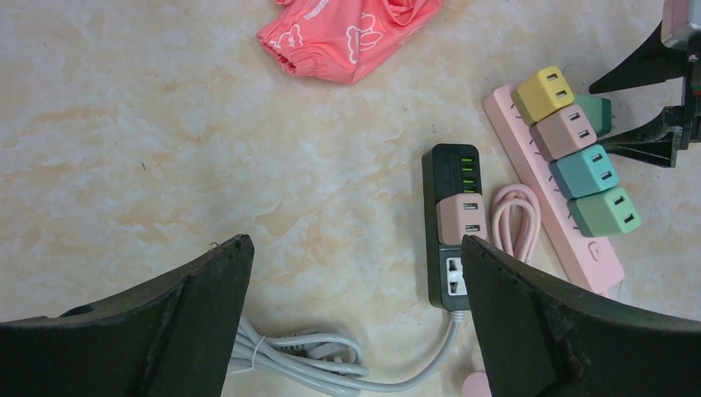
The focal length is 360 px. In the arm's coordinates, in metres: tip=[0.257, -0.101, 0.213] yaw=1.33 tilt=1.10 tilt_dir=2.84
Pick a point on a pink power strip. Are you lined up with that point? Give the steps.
Pink power strip: pixel (588, 255)
Going straight down, the gripper lands at: (332, 264)
Offset right in the image ~ 0.254 m
Offset up in the image ~ 0.009 m
Image right, in the arm's axes = (cos(yaw), sin(yaw)) = (cos(1.33), sin(1.33)) = (0.238, 0.971)
Image up, in the arm's axes = (-sin(yaw), cos(yaw)) = (-0.971, 0.238)
Move = offset right * image right + offset up * image up = 0.254 * (0.238, 0.971) + 0.009 * (-0.971, 0.238) = (0.052, 0.249) m
New position = tip + move = (0.257, -0.101) + (0.052, 0.249) = (0.309, 0.148) m
Length of the move = sqrt(0.052**2 + 0.249**2) = 0.254 m
Lined up (within 0.02 m)? 0.254 >= 0.02, so no
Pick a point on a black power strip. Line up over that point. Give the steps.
Black power strip: pixel (451, 173)
Going straight down, the gripper lands at: (332, 264)
Offset right in the image ~ 0.113 m
Offset up in the image ~ 0.086 m
Image right, in the arm's axes = (cos(yaw), sin(yaw)) = (cos(1.33), sin(1.33)) = (0.238, 0.971)
Image up, in the arm's axes = (-sin(yaw), cos(yaw)) = (-0.971, 0.238)
Move = offset right * image right + offset up * image up = 0.113 * (0.238, 0.971) + 0.086 * (-0.971, 0.238) = (-0.057, 0.130) m
New position = tip + move = (0.257, -0.101) + (-0.057, 0.130) = (0.200, 0.029) m
Length of the move = sqrt((-0.057)**2 + 0.130**2) = 0.142 m
Lined up already (within 0.02 m)? 0.142 >= 0.02, so no
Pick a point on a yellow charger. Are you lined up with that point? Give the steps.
Yellow charger: pixel (544, 94)
Going straight down, the gripper lands at: (332, 264)
Offset right in the image ~ 0.191 m
Offset up in the image ~ 0.154 m
Image right, in the arm's axes = (cos(yaw), sin(yaw)) = (cos(1.33), sin(1.33)) = (0.238, 0.971)
Image up, in the arm's axes = (-sin(yaw), cos(yaw)) = (-0.971, 0.238)
Move = offset right * image right + offset up * image up = 0.191 * (0.238, 0.971) + 0.154 * (-0.971, 0.238) = (-0.104, 0.222) m
New position = tip + move = (0.257, -0.101) + (-0.104, 0.222) = (0.153, 0.121) m
Length of the move = sqrt((-0.104)**2 + 0.222**2) = 0.245 m
Lined up (within 0.02 m)? 0.245 >= 0.02, so no
